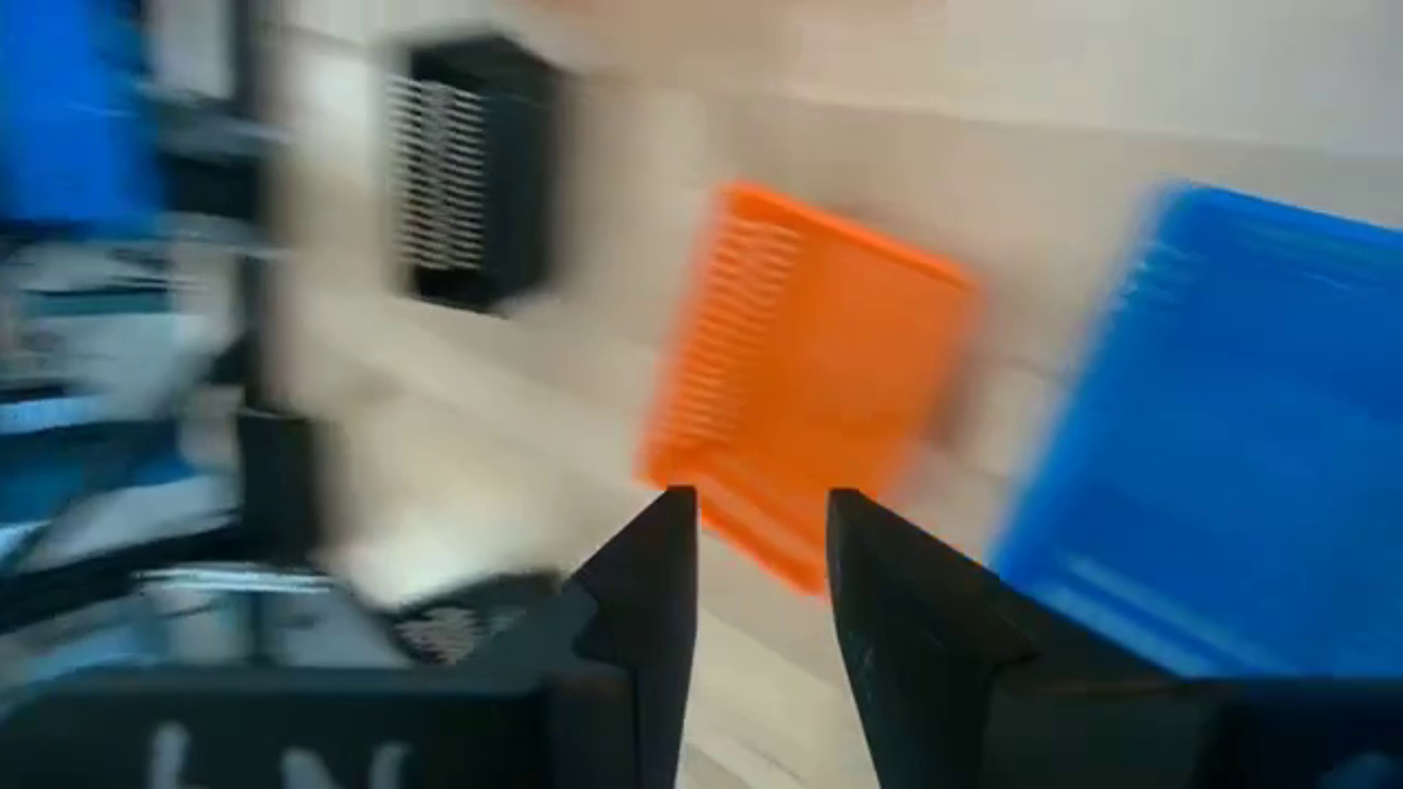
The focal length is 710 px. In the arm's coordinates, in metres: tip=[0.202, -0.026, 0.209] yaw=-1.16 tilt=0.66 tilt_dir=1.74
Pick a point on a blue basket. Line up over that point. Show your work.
Blue basket: at (1206, 533)
Going straight down, the gripper lands at: (1058, 348)
Error right in the image ≈ 0.057 m
Error up in the image ≈ -0.065 m
Image right, in the arm's axes = (cos(yaw), sin(yaw)) = (cos(-1.16), sin(-1.16)) = (0.399, -0.917)
Image up, in the arm's axes = (-sin(yaw), cos(yaw)) = (0.917, 0.399)
Move = error right · image right + error up · image up = 0.057 · (0.399, -0.917) + (-0.065) · (0.917, 0.399) = (-0.037, -0.078) m
Goal = tip + move = (0.202, -0.026) + (-0.037, -0.078) = (0.165, -0.104) m
Length of the move = √((-0.037)² + (-0.078)²) = 0.086 m
Lined up before the move (within 0.02 m)? 0.086 ≥ 0.02, so no
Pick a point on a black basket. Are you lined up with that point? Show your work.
Black basket: at (474, 88)
Going straight down, the gripper lands at: (1058, 348)
Error right in the image ≈ -0.318 m
Error up in the image ≈ 0.129 m
Image right, in the arm's axes = (cos(yaw), sin(yaw)) = (cos(-1.16), sin(-1.16)) = (0.399, -0.917)
Image up, in the arm's axes = (-sin(yaw), cos(yaw)) = (0.917, 0.399)
Move = error right · image right + error up · image up = -0.318 · (0.399, -0.917) + 0.129 · (0.917, 0.399) = (-0.009, 0.343) m
Goal = tip + move = (0.202, -0.026) + (-0.009, 0.343) = (0.193, 0.317) m
Length of the move = √((-0.009)² + 0.343²) = 0.343 m
Lined up (within 0.02 m)? 0.343 ≥ 0.02, so no
